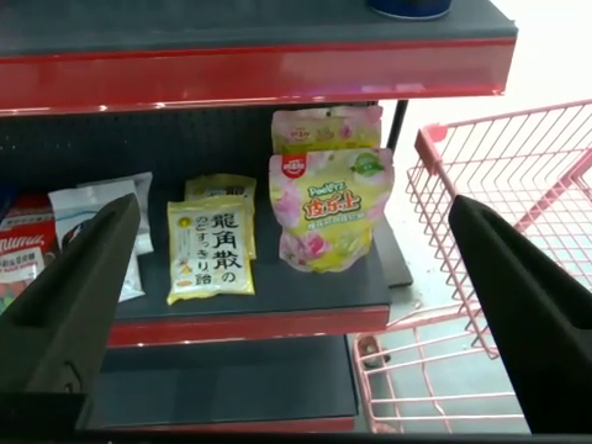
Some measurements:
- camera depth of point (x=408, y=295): 1.199 meters
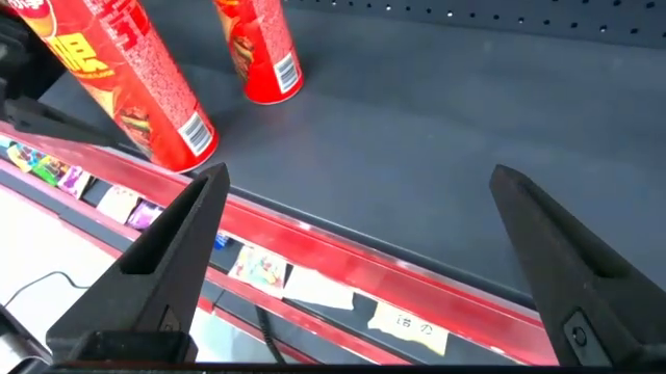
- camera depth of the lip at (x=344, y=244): 0.243 meters
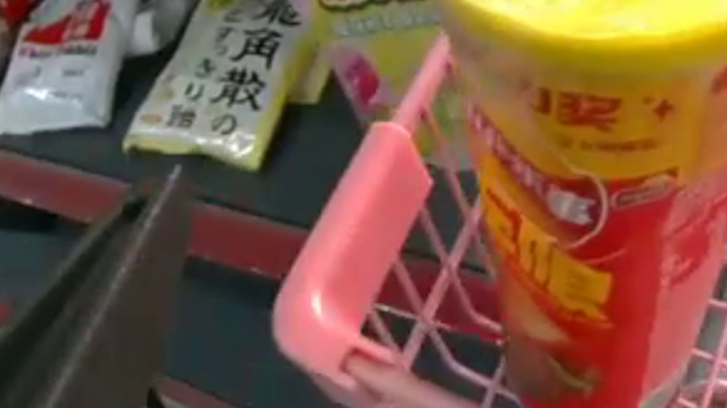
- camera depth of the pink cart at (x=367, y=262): 0.234 meters
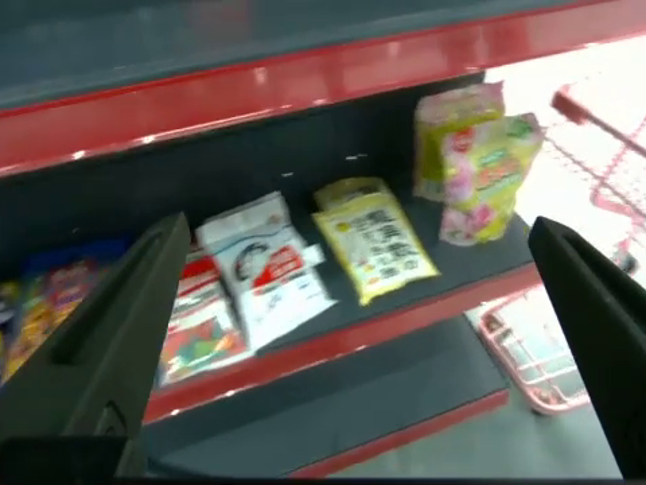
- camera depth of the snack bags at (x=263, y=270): 0.659 meters
